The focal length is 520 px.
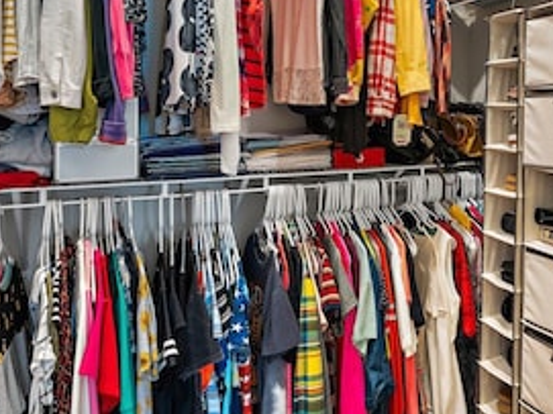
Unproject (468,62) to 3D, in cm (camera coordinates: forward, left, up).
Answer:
(228, -91, 68)

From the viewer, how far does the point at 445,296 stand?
1.83m

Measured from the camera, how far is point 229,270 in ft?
5.62

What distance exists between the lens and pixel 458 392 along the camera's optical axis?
6.17ft

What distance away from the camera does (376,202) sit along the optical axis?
201cm

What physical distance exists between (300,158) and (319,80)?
0.40 metres

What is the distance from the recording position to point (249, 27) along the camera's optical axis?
5.07ft

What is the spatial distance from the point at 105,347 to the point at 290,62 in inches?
37.2

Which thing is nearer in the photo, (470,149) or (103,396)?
(103,396)

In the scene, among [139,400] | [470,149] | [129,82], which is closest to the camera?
[129,82]

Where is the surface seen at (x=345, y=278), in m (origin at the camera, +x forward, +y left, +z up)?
(1.74, -0.24, -0.22)

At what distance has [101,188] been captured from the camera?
6.05 feet

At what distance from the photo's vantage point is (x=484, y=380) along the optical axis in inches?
75.1

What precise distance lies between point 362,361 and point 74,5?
135cm

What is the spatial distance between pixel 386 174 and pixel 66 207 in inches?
45.2

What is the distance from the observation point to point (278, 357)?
1.71m

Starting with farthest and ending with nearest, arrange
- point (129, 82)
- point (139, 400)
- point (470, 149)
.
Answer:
point (470, 149)
point (139, 400)
point (129, 82)

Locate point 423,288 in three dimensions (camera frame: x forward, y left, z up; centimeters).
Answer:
(189, -54, -28)

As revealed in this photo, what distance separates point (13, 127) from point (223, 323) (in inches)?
32.7

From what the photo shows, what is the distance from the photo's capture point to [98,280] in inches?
61.9

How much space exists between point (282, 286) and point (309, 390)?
1.11 ft

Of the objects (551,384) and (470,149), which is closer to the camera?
(551,384)
